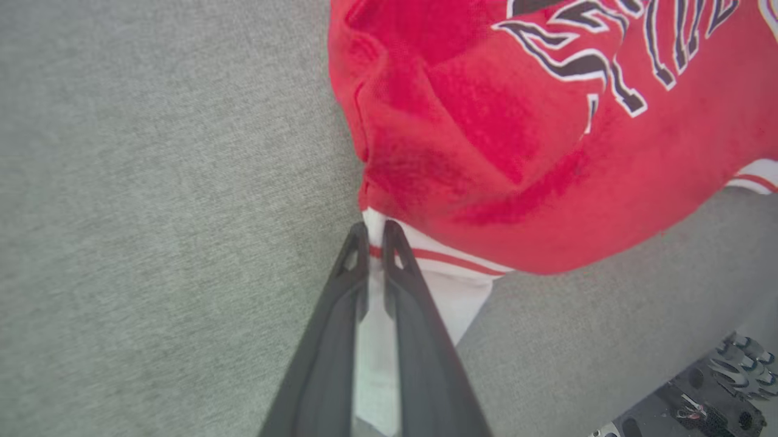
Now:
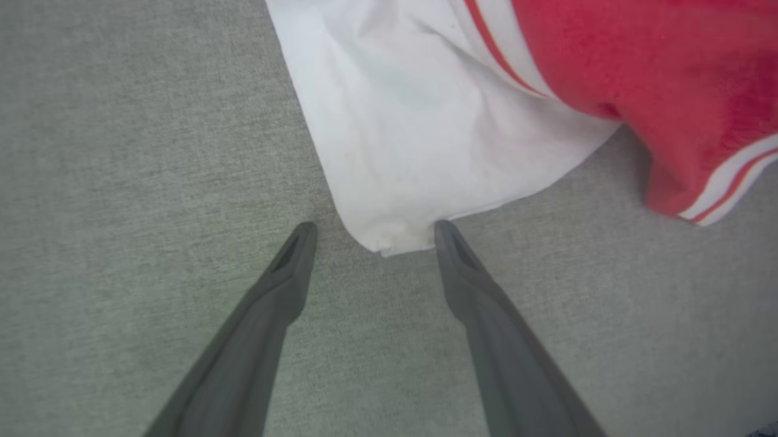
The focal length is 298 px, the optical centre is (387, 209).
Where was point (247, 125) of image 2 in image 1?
[114, 174]
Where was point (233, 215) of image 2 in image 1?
[109, 253]
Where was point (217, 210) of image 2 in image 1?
[95, 250]
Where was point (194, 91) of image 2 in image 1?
[69, 155]
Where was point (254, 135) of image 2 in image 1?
[121, 182]
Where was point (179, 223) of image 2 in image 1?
[63, 267]
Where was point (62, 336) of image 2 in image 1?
out of view
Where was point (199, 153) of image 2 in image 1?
[76, 205]
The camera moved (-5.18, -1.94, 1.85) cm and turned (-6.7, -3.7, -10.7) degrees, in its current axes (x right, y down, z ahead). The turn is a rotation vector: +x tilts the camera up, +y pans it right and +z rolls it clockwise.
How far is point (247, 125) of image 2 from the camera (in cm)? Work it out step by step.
Same point in image 1: (114, 174)
Lens distortion: too large to triangulate
Depth by eye ~ 10.8 cm
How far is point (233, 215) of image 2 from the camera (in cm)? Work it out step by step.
Same point in image 1: (109, 253)
Lens distortion: too large to triangulate
Depth by eye ~ 10.8 cm
